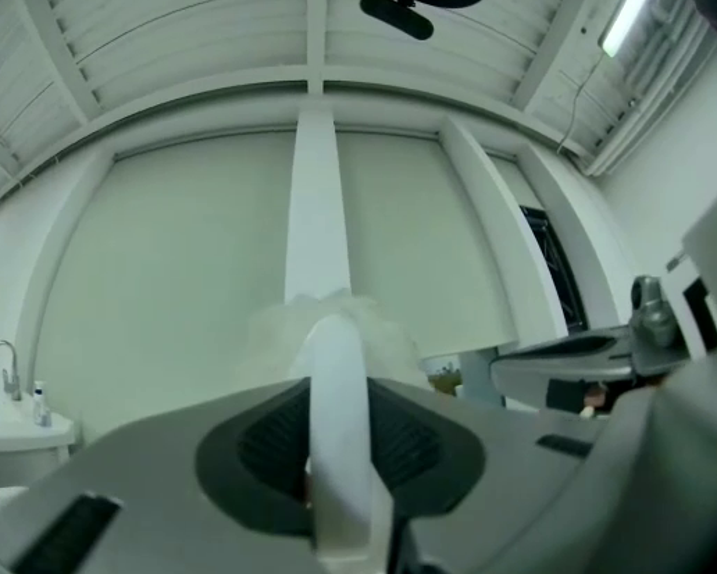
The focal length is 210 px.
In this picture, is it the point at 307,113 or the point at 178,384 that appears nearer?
the point at 178,384

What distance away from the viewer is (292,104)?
1.003 metres

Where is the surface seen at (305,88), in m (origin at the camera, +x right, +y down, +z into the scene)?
(-0.337, -1.352, 1.051)

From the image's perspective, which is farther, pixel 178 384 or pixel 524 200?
pixel 524 200

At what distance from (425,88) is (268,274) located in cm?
155.7

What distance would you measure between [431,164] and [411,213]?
0.494 metres

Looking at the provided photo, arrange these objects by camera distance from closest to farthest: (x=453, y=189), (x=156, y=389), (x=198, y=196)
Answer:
(x=156, y=389), (x=198, y=196), (x=453, y=189)

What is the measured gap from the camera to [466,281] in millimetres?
912

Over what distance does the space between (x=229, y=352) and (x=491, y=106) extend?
7.374 ft

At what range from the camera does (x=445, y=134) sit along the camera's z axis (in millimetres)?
1248

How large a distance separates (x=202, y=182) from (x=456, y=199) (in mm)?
1435

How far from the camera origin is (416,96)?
3.932 ft

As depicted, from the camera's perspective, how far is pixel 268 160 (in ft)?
3.265

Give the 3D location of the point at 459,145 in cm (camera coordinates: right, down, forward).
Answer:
(67.5, -91.1, 114.3)

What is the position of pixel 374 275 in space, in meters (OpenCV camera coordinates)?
(0.065, -0.045, 0.848)

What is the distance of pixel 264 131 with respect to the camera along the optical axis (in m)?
1.080

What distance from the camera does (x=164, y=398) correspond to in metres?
0.539

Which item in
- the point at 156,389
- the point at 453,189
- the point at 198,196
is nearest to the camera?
the point at 156,389

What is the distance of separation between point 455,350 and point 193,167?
1.661m

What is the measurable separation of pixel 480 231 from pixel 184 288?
4.756 feet

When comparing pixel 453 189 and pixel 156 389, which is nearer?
pixel 156 389

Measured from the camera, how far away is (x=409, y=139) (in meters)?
1.269

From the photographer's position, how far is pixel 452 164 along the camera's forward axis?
1.235 metres
